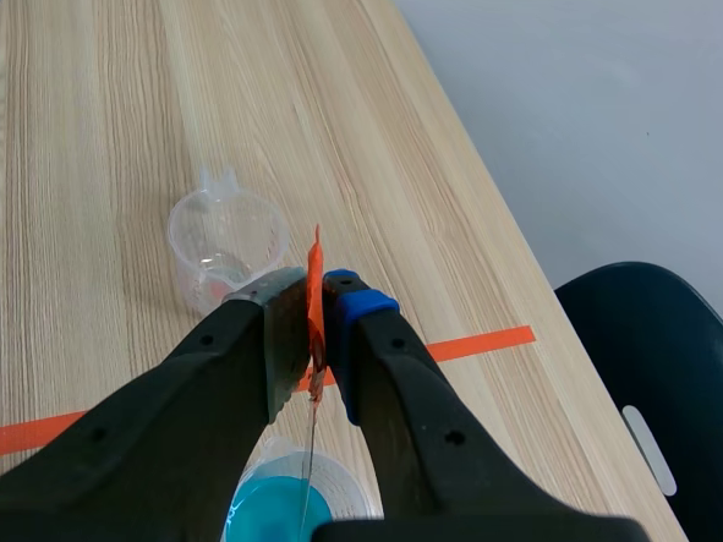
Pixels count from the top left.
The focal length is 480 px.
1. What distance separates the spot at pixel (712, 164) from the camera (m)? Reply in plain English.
Depth: 0.863 m.
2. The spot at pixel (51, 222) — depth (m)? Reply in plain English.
Somewhere near 0.430 m.
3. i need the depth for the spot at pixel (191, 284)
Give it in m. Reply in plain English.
Roughly 0.385 m from the viewpoint.
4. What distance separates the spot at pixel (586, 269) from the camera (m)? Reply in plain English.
That's 1.145 m.
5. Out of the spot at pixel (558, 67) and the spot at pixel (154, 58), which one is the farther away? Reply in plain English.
The spot at pixel (558, 67), it's more distant.
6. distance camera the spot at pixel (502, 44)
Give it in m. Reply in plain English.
0.848 m, roughly.
